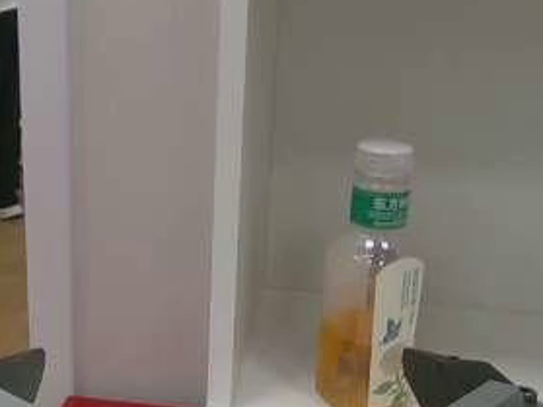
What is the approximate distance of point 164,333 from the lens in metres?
0.841

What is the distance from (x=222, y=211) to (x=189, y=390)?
0.396 metres

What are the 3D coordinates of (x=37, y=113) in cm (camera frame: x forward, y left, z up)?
(76.8, 24.2, 9.3)

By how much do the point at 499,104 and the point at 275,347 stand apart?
30.4 centimetres

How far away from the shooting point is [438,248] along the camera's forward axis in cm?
77.5

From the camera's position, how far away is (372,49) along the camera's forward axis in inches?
28.47

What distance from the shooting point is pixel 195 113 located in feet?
2.504

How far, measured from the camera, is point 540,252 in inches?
30.17

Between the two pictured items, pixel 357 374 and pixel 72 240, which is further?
pixel 72 240

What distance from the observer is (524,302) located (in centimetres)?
78.3

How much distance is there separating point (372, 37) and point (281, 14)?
0.087 meters

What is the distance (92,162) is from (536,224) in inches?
17.46

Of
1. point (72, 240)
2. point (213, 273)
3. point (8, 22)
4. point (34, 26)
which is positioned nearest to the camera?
point (213, 273)

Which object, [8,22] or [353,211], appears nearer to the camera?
[353,211]

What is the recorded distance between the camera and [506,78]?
72.1cm

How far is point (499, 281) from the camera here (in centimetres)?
77.9

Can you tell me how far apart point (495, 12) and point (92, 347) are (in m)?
0.543

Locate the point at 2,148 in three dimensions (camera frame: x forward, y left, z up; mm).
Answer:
(3010, 1093, 222)

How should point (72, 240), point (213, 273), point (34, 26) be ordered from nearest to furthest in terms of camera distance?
point (213, 273) → point (34, 26) → point (72, 240)

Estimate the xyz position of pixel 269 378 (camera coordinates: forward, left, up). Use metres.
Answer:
(0.630, 0.003, -0.143)

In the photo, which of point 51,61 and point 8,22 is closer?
point 51,61

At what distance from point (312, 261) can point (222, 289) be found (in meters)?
0.256

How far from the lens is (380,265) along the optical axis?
21.46 inches
